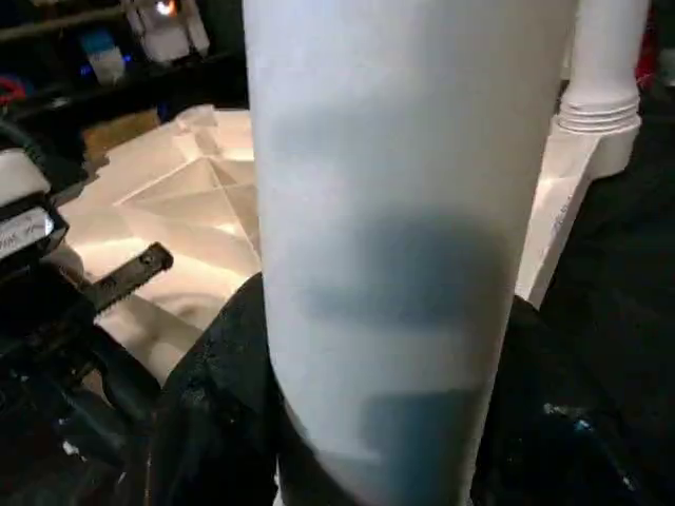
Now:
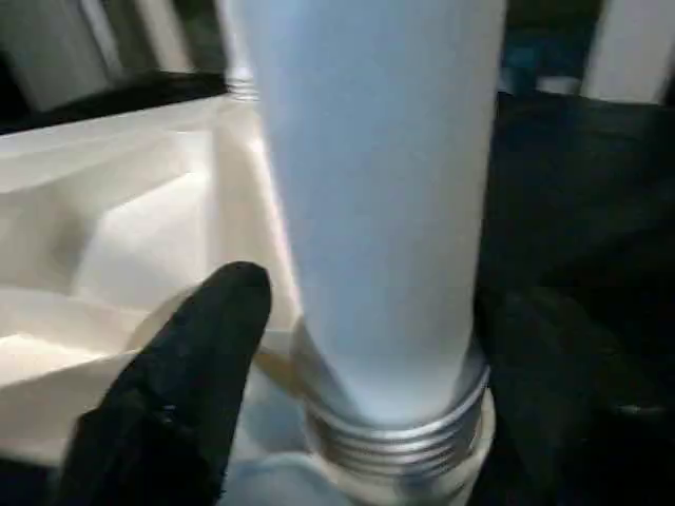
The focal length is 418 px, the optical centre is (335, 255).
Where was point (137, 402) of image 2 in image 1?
on the gripper
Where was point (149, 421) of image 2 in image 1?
on the gripper
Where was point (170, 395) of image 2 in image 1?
on the gripper
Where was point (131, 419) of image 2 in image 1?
on the gripper
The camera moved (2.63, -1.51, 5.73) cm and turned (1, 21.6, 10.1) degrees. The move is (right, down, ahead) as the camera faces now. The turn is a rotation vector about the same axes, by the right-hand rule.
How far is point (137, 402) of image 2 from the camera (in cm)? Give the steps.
In image 1: it moves with the camera, so can't triangulate
Estimated depth ≈ 5.8 cm
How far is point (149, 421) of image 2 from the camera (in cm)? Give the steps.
In image 1: it moves with the camera, so can't triangulate
Estimated depth ≈ 5.6 cm
